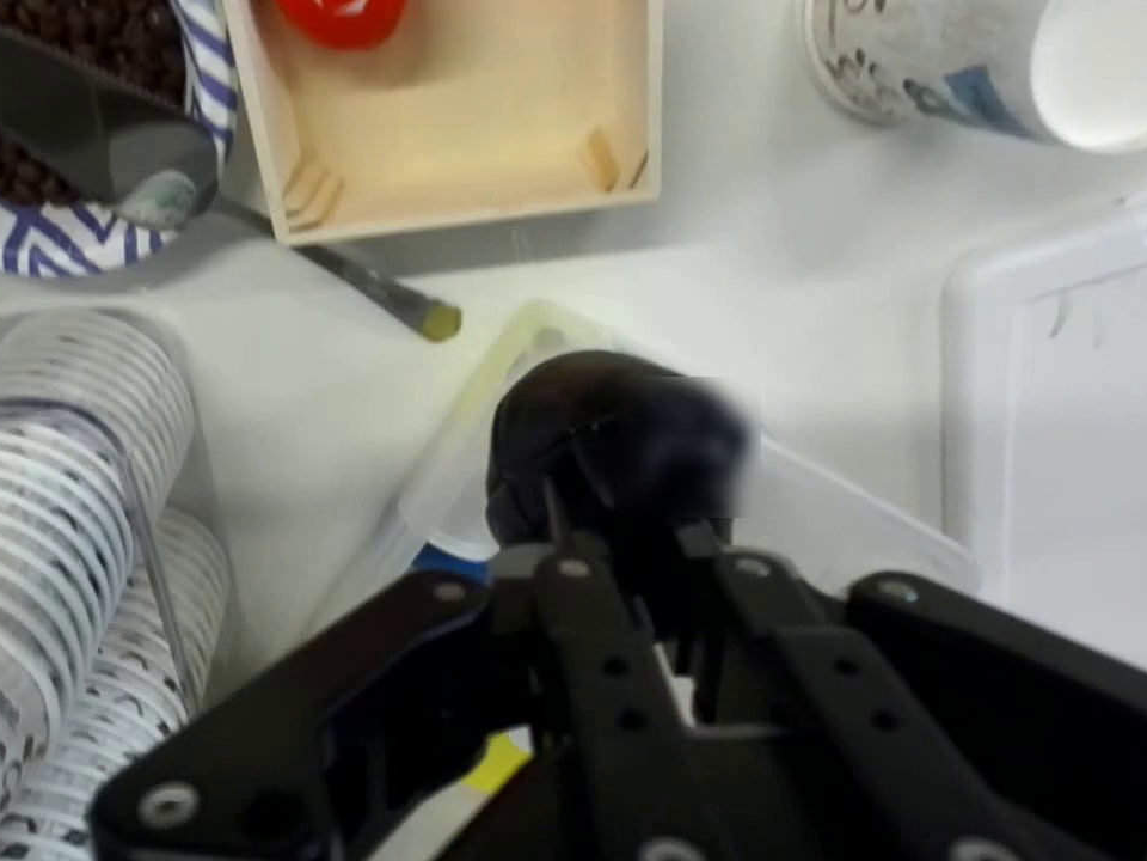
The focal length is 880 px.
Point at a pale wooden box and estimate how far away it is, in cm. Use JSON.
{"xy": [476, 123], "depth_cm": 33.7}
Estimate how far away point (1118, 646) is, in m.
0.491
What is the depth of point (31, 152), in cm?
30.4
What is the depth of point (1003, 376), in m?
0.391
